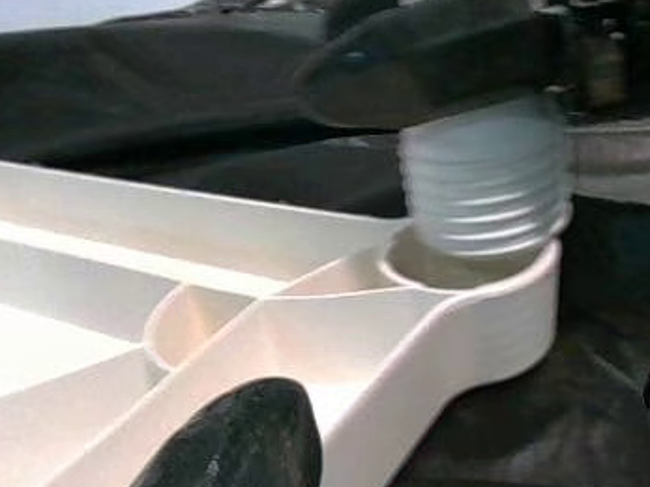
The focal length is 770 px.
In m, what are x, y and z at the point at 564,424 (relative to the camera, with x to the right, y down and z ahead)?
(0.065, 0.049, 0.199)

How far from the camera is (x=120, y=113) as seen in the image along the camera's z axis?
416 mm

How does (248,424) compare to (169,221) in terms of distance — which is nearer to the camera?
(248,424)

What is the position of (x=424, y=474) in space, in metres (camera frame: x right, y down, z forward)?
(0.025, 0.059, 0.190)

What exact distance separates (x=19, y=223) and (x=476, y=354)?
0.742 ft

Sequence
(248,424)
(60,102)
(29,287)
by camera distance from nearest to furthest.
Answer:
(248,424), (29,287), (60,102)

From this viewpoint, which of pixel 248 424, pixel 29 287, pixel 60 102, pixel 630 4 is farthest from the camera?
pixel 60 102

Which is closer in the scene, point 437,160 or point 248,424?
point 248,424

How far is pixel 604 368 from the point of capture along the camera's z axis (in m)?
0.216

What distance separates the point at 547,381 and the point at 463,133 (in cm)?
7.6

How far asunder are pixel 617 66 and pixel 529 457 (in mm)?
100

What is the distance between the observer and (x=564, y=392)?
21.0cm

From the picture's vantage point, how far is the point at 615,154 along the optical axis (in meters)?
0.333

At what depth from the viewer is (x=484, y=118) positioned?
19.6cm

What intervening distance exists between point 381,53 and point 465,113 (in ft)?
0.090

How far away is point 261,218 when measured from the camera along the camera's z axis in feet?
0.879

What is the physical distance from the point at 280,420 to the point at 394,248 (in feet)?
0.501

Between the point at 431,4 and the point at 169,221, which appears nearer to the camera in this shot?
the point at 431,4

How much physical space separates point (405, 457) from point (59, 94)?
12.76 inches

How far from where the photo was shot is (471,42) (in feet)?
0.581

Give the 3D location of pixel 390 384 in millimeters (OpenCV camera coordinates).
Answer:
(16, 34, 180)

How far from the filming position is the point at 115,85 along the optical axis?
1.446 ft

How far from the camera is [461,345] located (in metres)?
0.204
